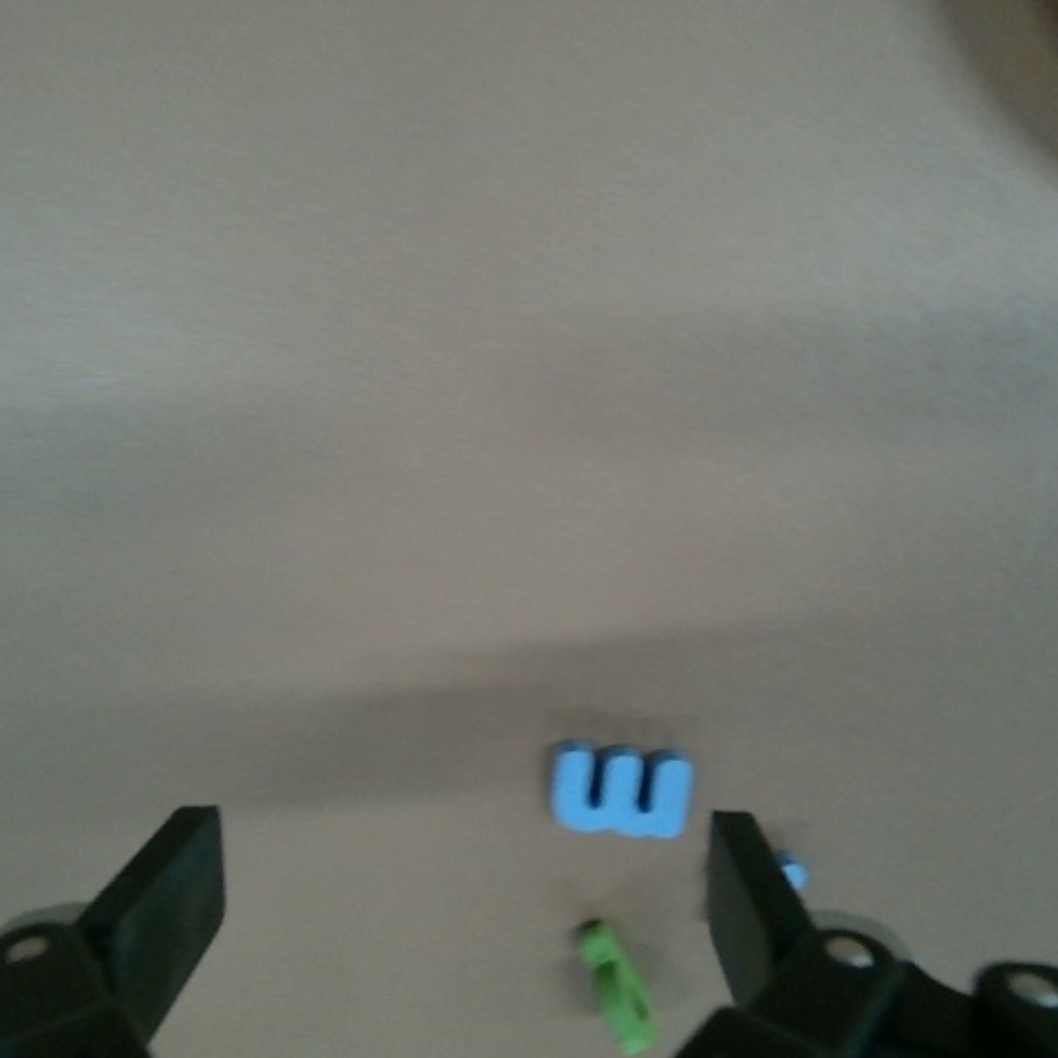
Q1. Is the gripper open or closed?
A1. It's open

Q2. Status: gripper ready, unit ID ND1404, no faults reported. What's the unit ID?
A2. The unit ID is ND1404.

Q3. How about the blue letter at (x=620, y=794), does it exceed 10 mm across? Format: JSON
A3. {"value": true}

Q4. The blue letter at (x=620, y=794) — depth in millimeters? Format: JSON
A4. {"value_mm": 234}

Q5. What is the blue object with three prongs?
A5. A letter, like an m or w

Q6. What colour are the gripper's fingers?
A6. The gripper's fingers are black.

